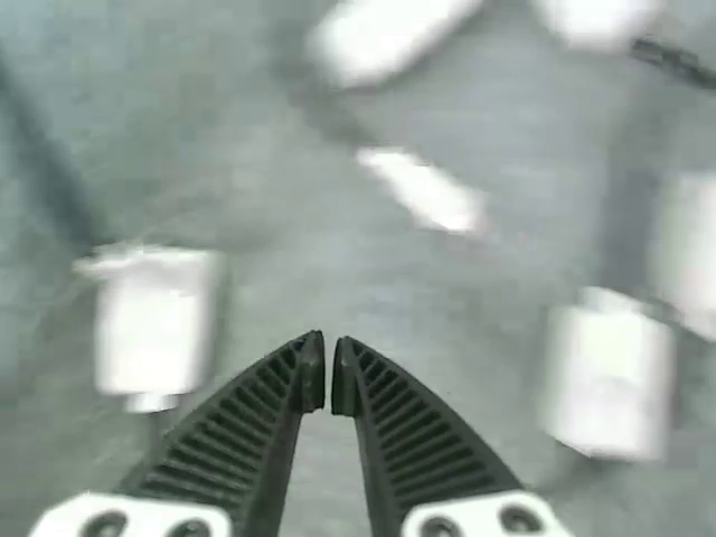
more distant: pixel (x=130, y=484) or pixel (x=250, y=17): pixel (x=250, y=17)
pixel (x=651, y=118) camera depth: 0.194 metres
est. distance pixel (x=531, y=482) to pixel (x=651, y=118): 0.148 metres
pixel (x=477, y=403) distance from lens: 0.199 metres
distance camera to pixel (x=204, y=226): 0.199 metres
pixel (x=531, y=482) depth estimate: 0.199 metres
